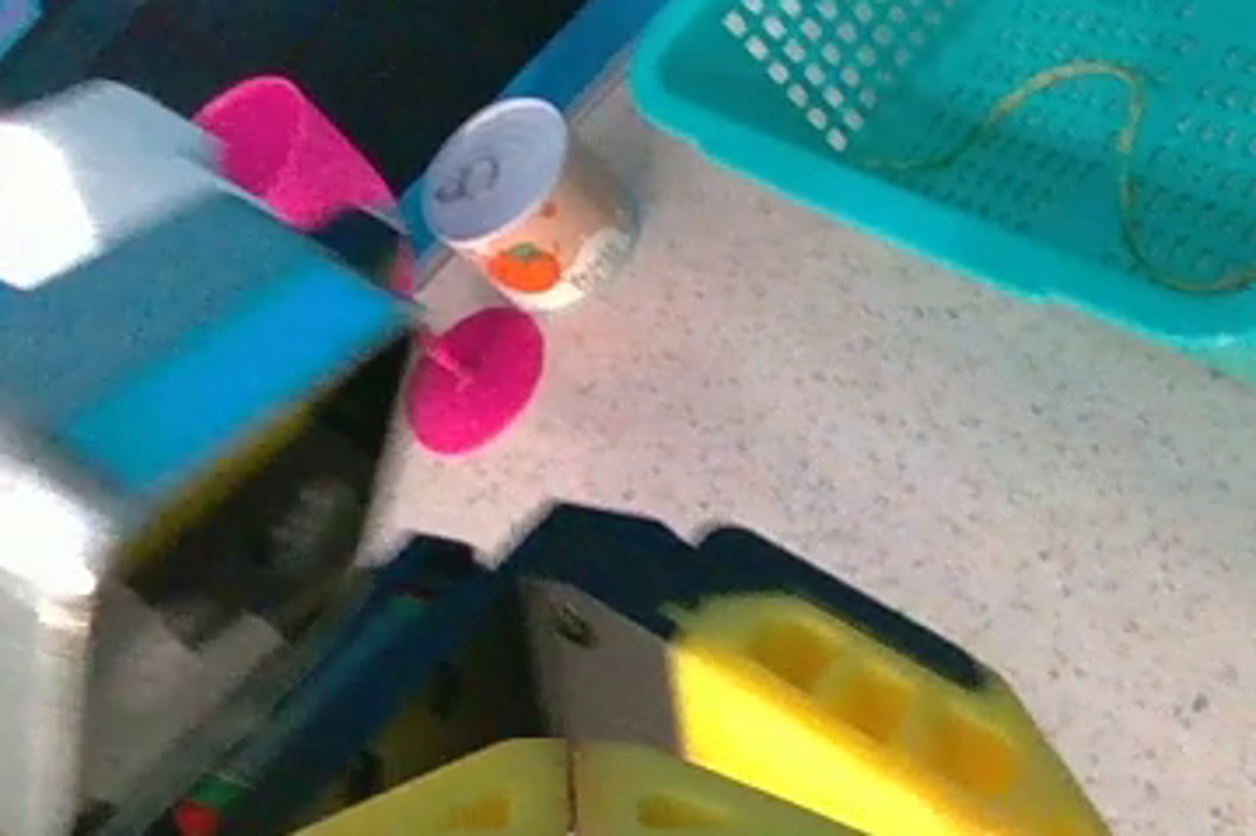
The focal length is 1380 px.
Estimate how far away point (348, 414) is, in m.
0.123
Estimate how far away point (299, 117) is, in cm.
50.0
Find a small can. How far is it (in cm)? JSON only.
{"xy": [526, 201], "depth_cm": 56.7}
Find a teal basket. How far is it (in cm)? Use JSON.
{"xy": [1131, 1], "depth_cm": 51.9}
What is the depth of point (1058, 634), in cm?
41.5
